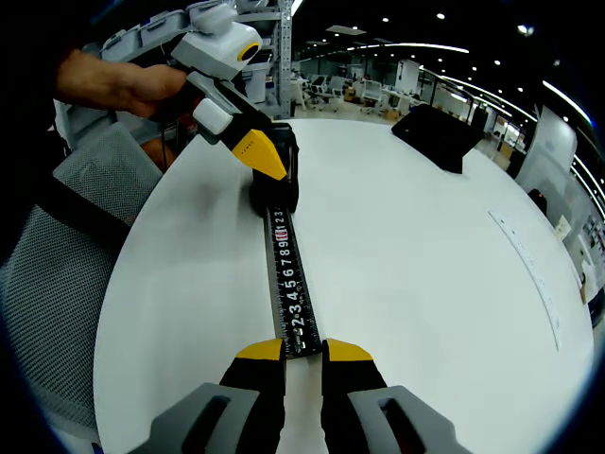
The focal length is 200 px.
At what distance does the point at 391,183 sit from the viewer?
265 mm

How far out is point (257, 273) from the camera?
0.521 feet

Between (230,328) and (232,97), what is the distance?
229 millimetres

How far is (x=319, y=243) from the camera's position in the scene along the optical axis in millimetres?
183

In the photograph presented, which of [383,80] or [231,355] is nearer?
[231,355]

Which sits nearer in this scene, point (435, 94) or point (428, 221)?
point (428, 221)

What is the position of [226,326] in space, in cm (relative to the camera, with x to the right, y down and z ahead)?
(-5.7, 6.2, 12.8)

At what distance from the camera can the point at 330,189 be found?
24.2 centimetres

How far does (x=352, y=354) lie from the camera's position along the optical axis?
0.09 metres

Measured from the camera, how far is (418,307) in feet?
0.47

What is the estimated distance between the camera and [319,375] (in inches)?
4.29

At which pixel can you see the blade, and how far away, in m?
(286,285), 0.137 m

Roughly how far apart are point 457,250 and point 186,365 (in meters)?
0.28

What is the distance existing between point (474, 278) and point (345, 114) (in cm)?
374.3

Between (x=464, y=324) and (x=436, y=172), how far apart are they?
30.4 cm

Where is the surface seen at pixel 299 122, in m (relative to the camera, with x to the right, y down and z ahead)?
(-0.015, -0.318, 0.474)

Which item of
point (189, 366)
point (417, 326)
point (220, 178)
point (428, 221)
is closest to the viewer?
point (189, 366)

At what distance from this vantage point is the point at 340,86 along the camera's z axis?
9.734 feet
